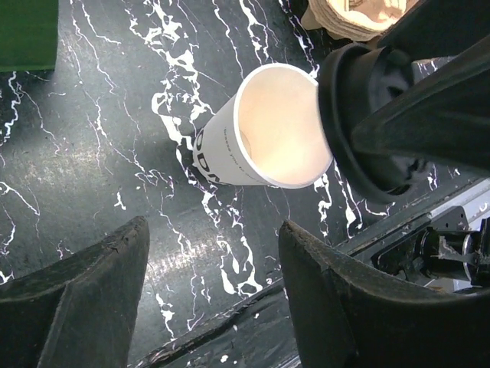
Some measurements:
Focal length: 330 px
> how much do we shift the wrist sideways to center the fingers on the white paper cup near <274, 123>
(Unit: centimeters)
Just about 4.6 centimeters right.
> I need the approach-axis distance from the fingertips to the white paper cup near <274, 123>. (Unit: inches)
Still 4.7 inches.
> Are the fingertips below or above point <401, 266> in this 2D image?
The fingertips appear above point <401, 266> in the 2D image.
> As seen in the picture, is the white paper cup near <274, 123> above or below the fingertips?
In the picture, the white paper cup near <274, 123> is above the fingertips.
